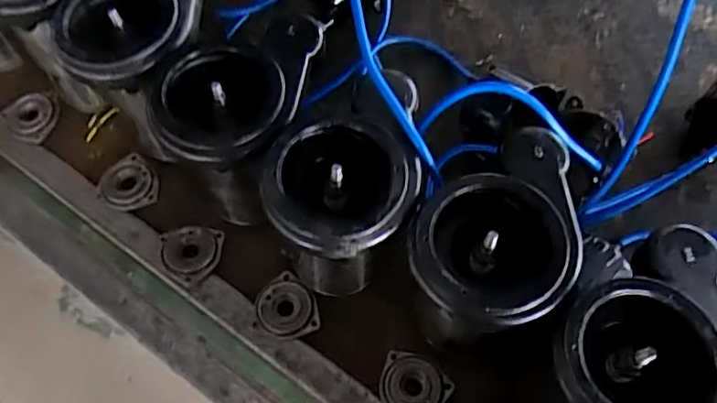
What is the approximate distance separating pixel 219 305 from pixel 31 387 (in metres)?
0.99

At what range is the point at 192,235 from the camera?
62.2cm

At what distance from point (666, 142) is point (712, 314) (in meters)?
0.34

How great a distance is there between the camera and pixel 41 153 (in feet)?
2.24

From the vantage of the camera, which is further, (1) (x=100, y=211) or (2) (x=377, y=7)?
(2) (x=377, y=7)

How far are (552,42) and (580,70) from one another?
52mm

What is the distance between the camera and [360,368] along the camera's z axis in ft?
1.86

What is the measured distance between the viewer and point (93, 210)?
64.5cm

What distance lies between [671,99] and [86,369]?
129.7 cm

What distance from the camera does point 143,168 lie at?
66.2 cm

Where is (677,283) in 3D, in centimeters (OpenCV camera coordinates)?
(22.4, 5.7, 41.5)

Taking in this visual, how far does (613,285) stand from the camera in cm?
41.6

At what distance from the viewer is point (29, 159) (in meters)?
0.68

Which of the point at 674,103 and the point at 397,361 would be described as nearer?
the point at 397,361

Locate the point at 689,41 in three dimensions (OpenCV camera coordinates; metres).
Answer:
(0.419, -0.202, 0.749)

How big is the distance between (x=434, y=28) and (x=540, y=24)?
135 mm

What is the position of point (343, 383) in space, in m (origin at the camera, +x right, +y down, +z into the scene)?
(-0.014, 0.173, 0.564)

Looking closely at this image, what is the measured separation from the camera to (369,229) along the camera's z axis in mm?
439

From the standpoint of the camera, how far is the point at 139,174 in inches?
25.92

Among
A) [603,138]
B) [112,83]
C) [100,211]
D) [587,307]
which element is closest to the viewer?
[587,307]

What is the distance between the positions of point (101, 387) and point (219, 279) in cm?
91.6

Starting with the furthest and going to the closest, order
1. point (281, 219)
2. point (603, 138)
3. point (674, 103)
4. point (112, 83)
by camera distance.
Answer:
point (674, 103) → point (603, 138) → point (112, 83) → point (281, 219)
